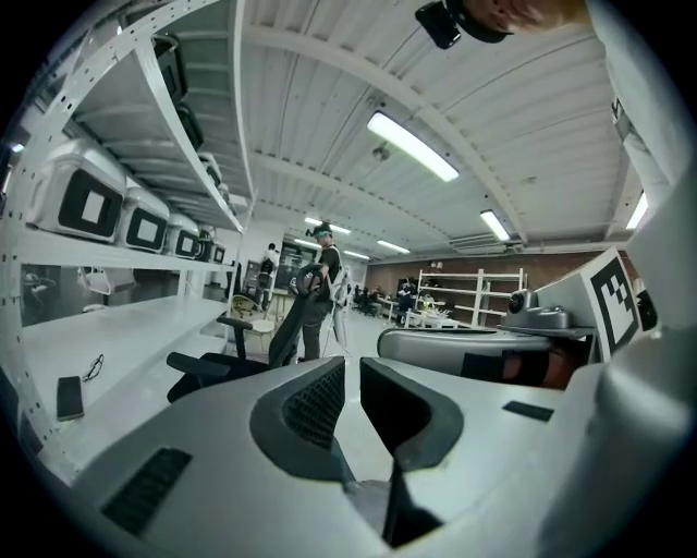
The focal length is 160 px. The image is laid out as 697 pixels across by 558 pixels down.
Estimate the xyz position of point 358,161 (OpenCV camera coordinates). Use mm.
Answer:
(136, -1748, 2209)

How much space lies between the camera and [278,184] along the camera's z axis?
3.10 m

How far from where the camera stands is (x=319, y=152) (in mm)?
2098

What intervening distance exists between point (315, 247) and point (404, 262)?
9.007 feet

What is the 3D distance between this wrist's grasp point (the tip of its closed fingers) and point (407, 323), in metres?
3.35

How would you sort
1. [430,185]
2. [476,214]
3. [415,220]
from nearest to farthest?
[430,185]
[476,214]
[415,220]

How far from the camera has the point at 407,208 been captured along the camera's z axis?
129.26 inches

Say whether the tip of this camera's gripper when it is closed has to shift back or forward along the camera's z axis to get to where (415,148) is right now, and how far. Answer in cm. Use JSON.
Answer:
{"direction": "forward", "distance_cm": 125.4}

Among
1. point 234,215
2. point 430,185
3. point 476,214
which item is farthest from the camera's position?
point 476,214

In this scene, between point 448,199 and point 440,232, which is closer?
point 448,199

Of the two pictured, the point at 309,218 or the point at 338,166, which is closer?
the point at 338,166

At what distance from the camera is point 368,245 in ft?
15.66

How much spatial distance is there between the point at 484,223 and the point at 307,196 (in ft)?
13.03

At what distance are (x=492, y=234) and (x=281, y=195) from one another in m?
5.14

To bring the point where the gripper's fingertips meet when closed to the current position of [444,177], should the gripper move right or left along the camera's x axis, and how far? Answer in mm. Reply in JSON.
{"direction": "right", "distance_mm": 1119}

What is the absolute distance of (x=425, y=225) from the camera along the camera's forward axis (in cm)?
370.9

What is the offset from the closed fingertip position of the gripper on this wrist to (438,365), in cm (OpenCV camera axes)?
(4.2, -0.3, -3.0)

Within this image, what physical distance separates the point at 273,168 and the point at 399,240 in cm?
374.9

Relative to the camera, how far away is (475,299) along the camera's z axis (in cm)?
364.9

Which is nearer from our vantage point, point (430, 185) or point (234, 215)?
point (234, 215)

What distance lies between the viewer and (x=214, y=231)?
5.008ft

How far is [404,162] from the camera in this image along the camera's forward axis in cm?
202.0

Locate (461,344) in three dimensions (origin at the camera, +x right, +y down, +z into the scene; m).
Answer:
(0.060, 0.037, 0.076)

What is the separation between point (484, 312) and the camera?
11.159 ft

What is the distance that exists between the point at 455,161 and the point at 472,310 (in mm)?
3438

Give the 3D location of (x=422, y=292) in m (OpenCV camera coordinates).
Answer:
(2.152, 0.478, 4.672)

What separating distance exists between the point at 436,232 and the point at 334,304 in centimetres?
356.1
